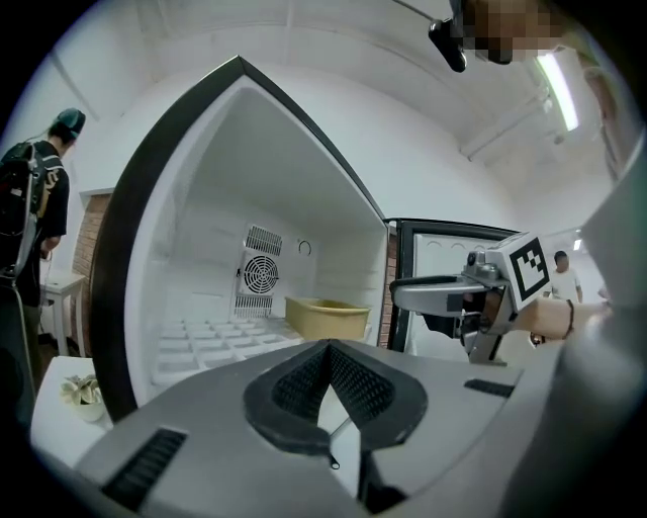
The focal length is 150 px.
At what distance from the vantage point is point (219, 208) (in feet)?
0.804

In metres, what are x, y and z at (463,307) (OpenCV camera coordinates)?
(0.145, 0.049, 0.123)

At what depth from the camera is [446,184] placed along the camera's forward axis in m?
0.691

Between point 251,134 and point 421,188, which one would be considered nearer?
point 251,134

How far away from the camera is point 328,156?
165 millimetres

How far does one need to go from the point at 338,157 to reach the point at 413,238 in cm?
24.5

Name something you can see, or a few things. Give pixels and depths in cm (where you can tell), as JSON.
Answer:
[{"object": "person", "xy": [57, 202]}, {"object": "container", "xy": [326, 317], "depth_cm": 19.1}]

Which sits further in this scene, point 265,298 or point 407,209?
point 407,209

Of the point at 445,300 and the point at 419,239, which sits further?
the point at 419,239

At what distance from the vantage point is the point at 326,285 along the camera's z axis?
0.423 m

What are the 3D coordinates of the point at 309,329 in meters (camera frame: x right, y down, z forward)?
(-0.020, 0.095, 0.197)

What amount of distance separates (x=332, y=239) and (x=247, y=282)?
0.831 feet

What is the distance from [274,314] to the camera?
1.130 ft

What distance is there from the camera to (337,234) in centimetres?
41.8

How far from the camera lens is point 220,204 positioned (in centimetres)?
24.7

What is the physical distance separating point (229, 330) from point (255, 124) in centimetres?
24.8

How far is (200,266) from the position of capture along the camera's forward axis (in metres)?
0.221

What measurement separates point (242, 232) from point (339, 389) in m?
0.303
